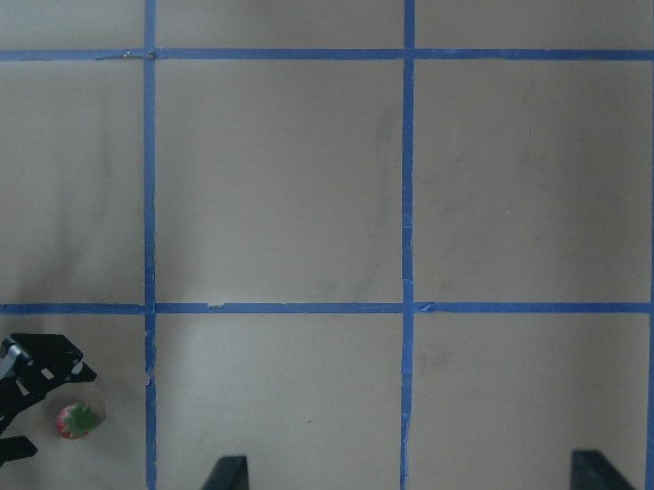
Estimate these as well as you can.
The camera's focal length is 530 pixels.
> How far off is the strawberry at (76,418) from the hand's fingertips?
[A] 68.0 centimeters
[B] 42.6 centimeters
B
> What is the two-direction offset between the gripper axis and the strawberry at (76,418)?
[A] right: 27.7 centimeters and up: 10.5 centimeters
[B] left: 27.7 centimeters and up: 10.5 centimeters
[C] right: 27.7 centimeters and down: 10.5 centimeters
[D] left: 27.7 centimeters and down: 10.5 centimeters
D
